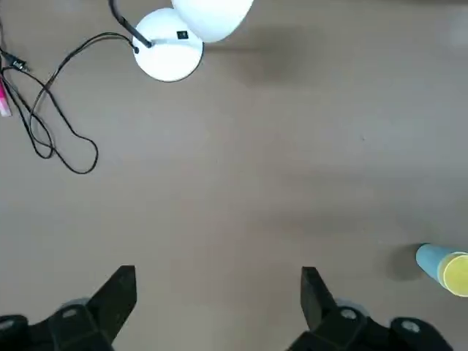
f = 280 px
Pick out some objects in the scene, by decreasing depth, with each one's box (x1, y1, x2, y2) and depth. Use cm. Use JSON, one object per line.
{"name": "black power cord", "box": [0, 32, 138, 175], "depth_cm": 59.8}
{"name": "pink marker", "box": [0, 82, 12, 117], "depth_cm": 58.7}
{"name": "white desk lamp", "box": [108, 0, 253, 82], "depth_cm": 55.2}
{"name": "blue paper cup", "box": [416, 244, 468, 297], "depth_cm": 50.4}

